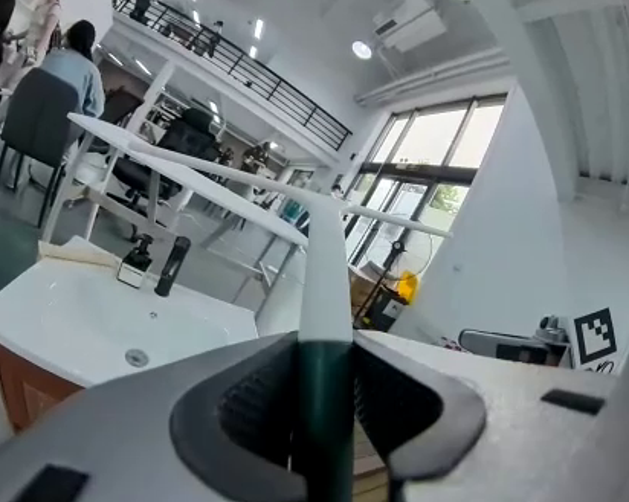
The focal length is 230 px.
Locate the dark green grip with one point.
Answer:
[325,447]

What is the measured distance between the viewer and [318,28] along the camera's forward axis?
4.421 m

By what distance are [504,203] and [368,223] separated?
2.702 metres

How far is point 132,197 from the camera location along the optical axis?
151.9 cm

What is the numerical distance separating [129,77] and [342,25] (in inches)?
226.68

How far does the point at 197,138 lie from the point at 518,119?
4039 mm

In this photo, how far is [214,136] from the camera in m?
1.750

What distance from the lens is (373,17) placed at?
11.233 ft

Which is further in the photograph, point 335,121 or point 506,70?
point 335,121

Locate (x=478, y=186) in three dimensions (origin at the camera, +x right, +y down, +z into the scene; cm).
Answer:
(220.2, -81.4, 260.6)

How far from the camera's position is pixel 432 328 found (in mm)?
2487

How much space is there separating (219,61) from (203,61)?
59.8cm

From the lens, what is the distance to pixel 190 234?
88.57 inches

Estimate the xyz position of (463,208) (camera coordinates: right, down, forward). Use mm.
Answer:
(1989, -534, 2712)

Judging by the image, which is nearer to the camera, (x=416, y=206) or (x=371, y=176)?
(x=416, y=206)

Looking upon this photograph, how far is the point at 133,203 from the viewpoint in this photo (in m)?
1.571

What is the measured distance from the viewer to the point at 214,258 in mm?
1128

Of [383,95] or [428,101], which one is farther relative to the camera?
[383,95]
